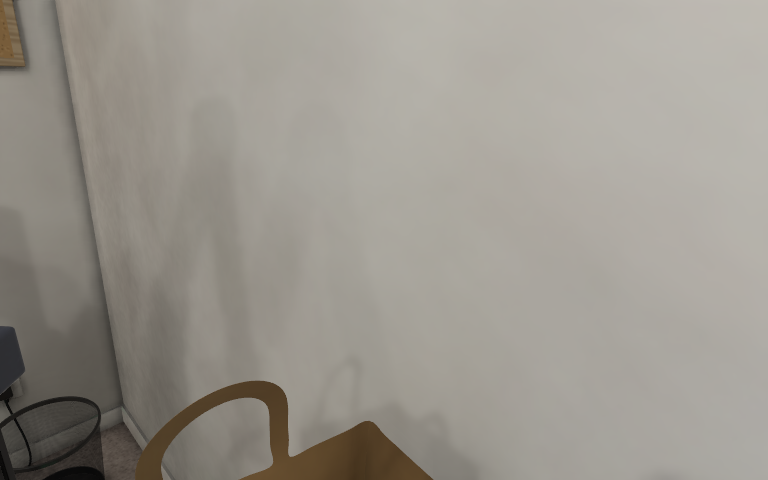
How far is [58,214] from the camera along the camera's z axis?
1298 mm

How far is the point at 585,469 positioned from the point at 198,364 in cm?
85.4

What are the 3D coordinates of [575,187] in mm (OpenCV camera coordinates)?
(147, -40, 348)

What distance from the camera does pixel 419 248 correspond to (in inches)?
18.65

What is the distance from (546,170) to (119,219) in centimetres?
115.5

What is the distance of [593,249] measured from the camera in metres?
0.349

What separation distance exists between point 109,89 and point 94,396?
1.087 m

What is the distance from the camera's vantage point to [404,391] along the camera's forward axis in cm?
54.1

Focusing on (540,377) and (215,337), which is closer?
(540,377)

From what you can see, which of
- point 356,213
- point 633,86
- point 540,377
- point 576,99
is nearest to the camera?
point 633,86

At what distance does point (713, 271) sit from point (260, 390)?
1.059 ft

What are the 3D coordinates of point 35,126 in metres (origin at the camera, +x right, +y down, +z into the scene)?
(-0.921, -0.300, 1.197)

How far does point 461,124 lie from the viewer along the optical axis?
0.406m

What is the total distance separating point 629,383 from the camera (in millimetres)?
353

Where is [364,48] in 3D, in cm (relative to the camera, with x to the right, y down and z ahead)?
(-2.0, -19.7, 46.5)

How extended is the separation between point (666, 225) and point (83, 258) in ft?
5.072

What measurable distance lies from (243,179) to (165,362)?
0.725m

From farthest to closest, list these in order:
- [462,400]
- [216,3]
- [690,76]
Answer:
[216,3] → [462,400] → [690,76]

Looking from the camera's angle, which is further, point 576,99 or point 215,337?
point 215,337

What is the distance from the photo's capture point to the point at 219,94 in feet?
2.252

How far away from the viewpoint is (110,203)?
3.939 feet

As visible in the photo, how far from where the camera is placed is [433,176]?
1.444 ft
